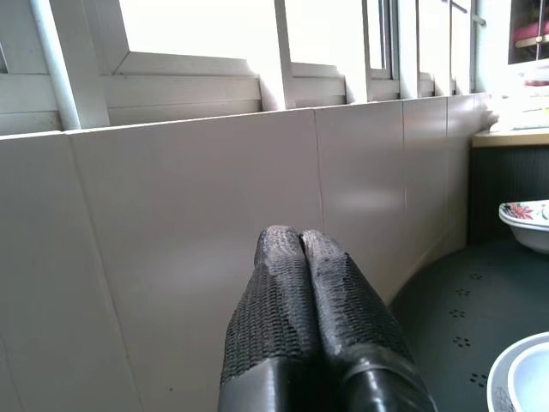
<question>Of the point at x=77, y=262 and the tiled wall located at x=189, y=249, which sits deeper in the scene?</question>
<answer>tiled wall located at x=189, y=249</answer>
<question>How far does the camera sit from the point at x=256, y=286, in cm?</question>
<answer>6.9</answer>
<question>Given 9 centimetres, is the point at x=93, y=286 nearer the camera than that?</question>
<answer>No.</answer>
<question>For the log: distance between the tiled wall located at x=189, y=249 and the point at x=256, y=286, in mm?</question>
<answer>145</answer>
